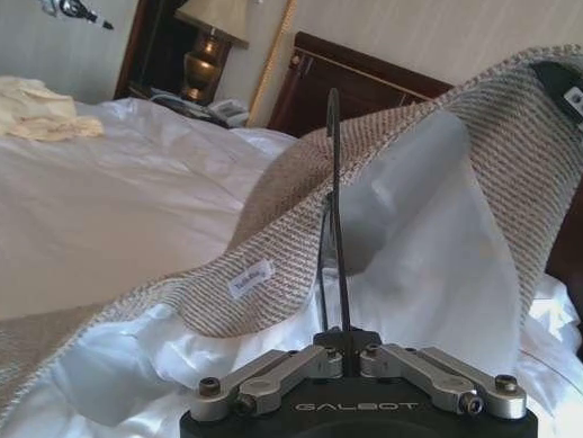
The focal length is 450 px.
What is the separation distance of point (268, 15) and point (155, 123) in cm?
140.0

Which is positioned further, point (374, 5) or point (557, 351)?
point (374, 5)

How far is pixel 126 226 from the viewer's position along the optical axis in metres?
0.833

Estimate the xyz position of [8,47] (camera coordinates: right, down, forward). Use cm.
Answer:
(-188.3, -113.8, 311.1)

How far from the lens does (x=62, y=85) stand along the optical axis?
342.7 cm

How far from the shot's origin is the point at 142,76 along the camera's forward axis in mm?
3655

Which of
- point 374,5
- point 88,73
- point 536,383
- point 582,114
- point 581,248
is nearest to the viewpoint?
point 582,114

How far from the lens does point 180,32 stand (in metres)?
3.616

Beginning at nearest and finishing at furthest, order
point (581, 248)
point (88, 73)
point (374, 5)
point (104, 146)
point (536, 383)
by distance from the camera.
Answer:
point (536, 383), point (104, 146), point (581, 248), point (374, 5), point (88, 73)

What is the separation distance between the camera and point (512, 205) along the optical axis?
11.99 inches

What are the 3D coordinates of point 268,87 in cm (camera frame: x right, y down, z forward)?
(-13.2, -76.8, 263.8)

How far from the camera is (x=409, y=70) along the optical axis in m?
2.029

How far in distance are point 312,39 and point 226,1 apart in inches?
21.12

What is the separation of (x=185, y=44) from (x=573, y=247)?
318.5cm

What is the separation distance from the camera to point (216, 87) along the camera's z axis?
2.869 metres

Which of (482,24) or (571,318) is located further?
(482,24)

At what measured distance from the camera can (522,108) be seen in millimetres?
299

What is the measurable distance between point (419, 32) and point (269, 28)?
3.167 feet

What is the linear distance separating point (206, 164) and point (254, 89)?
1.485m

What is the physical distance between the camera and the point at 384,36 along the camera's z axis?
2164 millimetres

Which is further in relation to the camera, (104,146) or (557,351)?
(104,146)

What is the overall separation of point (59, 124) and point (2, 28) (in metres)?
2.464

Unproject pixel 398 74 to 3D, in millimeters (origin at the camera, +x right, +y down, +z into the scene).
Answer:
(498, -665, 2047)
